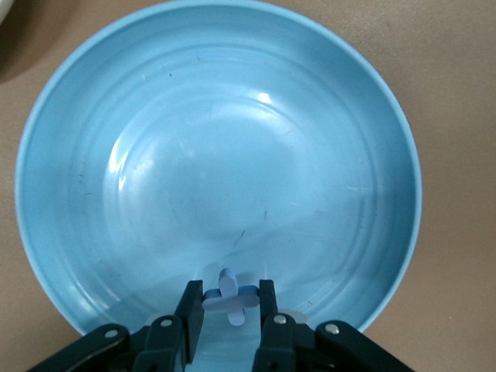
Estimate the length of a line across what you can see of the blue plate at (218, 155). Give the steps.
True size ≈ 19.2 cm
Edge pixels: (16, 167), (418, 164)
Apparent size = √((418 - 16)² + (167 - 164)²) = 402 px
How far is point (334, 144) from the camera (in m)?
0.160
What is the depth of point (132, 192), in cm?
16.6
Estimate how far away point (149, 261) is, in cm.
17.3
